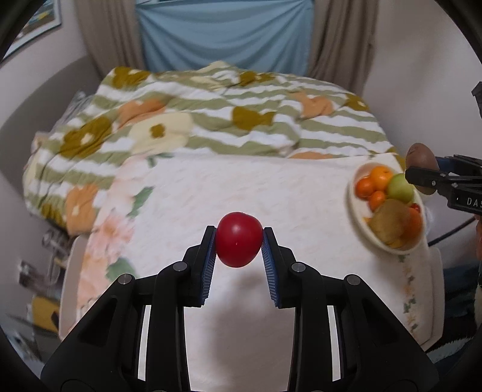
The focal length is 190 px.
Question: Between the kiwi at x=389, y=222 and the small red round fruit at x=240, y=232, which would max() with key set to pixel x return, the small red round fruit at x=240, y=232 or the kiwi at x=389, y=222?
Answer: the kiwi

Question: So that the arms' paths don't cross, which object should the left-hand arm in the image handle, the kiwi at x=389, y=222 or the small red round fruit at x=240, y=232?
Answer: the small red round fruit

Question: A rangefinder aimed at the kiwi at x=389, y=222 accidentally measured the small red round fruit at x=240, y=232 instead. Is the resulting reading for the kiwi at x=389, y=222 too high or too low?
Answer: too low

